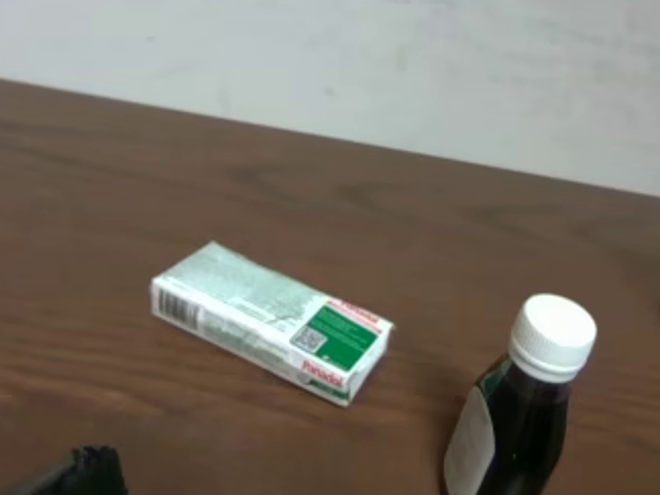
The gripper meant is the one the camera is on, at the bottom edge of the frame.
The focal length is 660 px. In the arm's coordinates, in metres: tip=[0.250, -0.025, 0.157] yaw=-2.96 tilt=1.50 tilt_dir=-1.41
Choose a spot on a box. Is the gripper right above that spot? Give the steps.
Box: at (294, 331)
Where the gripper would land: below the picture
Offset right in the picture ≈ -0.030 m
Offset up in the picture ≈ 0.203 m
Picture right, in the arm's axes = (cos(yaw), sin(yaw)) = (cos(-2.96), sin(-2.96)) = (-0.984, -0.181)
Picture up, in the arm's axes = (-sin(yaw), cos(yaw)) = (0.181, -0.984)
Move = offset right × picture right + offset up × picture up = -0.030 × (-0.984, -0.181) + 0.203 × (0.181, -0.984) = (0.066, -0.194) m
New position = tip + move = (0.250, -0.025) + (0.066, -0.194) = (0.316, -0.219) m
Distance to move = √(0.066² + (-0.194)²) = 0.205 m
Lined up (within 0.02 m)? 0.205 ≥ 0.02, so no
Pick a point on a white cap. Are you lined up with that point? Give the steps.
White cap: at (553, 335)
Where the gripper would land: below the picture
Offset right in the picture ≈ 0.065 m
Offset up in the picture ≈ 0.128 m
Picture right, in the arm's axes = (cos(yaw), sin(yaw)) = (cos(-2.96), sin(-2.96)) = (-0.984, -0.181)
Picture up, in the arm's axes = (-sin(yaw), cos(yaw)) = (0.181, -0.984)
Move = offset right × picture right + offset up × picture up = 0.065 × (-0.984, -0.181) + 0.128 × (0.181, -0.984) = (-0.041, -0.138) m
New position = tip + move = (0.250, -0.025) + (-0.041, -0.138) = (0.209, -0.163) m
Distance to move = √((-0.041)² + (-0.138)²) = 0.144 m
Lined up (within 0.02 m)? 0.144 ≥ 0.02, so no
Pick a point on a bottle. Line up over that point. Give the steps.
Bottle: at (508, 436)
Where the gripper would land: below the picture
Offset right in the picture ≈ 0.064 m
Offset up in the picture ≈ 0.121 m
Picture right, in the arm's axes = (cos(yaw), sin(yaw)) = (cos(-2.96), sin(-2.96)) = (-0.984, -0.181)
Picture up, in the arm's axes = (-sin(yaw), cos(yaw)) = (0.181, -0.984)
Move = offset right × picture right + offset up × picture up = 0.064 × (-0.984, -0.181) + 0.121 × (0.181, -0.984) = (-0.041, -0.131) m
New position = tip + move = (0.250, -0.025) + (-0.041, -0.131) = (0.209, -0.156) m
Distance to move = √((-0.041)² + (-0.131)²) = 0.137 m
Lined up before the move (within 0.02 m)? 0.137 ≥ 0.02, so no
